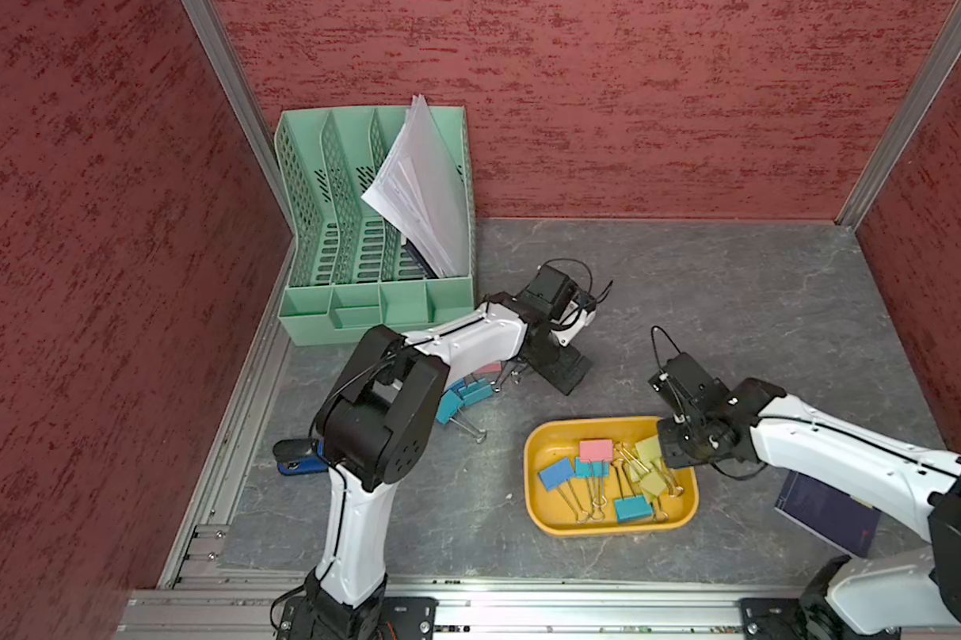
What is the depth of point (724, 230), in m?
1.23
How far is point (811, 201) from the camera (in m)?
1.23
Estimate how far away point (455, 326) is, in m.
0.63
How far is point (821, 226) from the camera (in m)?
1.23
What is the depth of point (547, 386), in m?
0.99
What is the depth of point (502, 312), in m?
0.71
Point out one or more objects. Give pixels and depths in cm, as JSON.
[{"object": "white paper stack", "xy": [420, 186], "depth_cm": 95.7}, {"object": "green plastic file organizer", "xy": [351, 263], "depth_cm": 113.4}]
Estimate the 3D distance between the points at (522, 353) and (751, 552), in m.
0.45
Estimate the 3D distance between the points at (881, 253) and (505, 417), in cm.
82.8
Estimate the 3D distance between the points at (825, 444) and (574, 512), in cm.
42.9
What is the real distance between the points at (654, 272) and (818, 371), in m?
0.35
